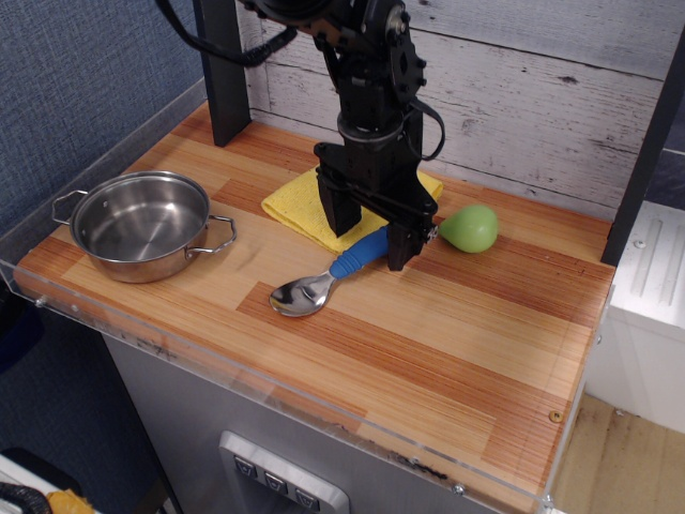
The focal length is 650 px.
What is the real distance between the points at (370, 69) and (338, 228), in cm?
13.9
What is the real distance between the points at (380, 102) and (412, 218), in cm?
8.1
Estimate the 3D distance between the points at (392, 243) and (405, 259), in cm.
1.5
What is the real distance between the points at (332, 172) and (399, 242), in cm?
7.0
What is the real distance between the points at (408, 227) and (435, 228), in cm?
1.8
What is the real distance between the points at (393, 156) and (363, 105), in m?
0.046
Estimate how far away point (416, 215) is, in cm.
41.2
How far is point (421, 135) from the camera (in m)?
0.417
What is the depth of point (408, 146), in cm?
41.1
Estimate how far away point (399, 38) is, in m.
0.337
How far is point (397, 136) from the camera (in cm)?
39.7
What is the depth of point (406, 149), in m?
0.411
